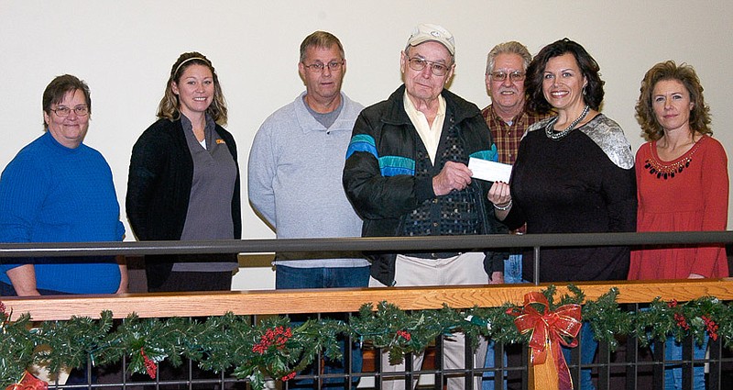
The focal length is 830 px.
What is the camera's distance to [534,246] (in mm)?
2742

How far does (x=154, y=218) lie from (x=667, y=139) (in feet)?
7.84

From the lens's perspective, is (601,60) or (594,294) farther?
(601,60)

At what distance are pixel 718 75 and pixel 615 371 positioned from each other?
2706 millimetres

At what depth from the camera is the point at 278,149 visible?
4.08 meters

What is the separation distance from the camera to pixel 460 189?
3166 millimetres

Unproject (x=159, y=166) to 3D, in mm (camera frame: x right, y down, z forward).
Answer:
(-922, -127, 3713)

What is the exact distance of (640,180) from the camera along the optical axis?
3.85 m

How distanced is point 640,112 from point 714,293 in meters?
1.34

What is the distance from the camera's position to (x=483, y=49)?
17.4 ft

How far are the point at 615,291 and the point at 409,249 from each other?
72 cm

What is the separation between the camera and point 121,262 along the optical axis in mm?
3984

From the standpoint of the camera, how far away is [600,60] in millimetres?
5488

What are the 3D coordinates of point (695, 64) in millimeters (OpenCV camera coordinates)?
(2218, -876, 5602)

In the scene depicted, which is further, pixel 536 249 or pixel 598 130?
pixel 598 130

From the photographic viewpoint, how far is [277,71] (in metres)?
5.05

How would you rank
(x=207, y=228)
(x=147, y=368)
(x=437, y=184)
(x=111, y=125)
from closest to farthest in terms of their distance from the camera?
(x=147, y=368) → (x=437, y=184) → (x=207, y=228) → (x=111, y=125)

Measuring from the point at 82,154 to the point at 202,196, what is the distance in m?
0.57

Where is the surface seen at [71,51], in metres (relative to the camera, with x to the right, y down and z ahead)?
(-1.71, -0.83, 4.80)

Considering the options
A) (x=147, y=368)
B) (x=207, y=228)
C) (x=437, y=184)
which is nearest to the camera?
(x=147, y=368)

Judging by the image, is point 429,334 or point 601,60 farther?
point 601,60

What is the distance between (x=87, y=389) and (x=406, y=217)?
1323 millimetres

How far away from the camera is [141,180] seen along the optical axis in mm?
3705
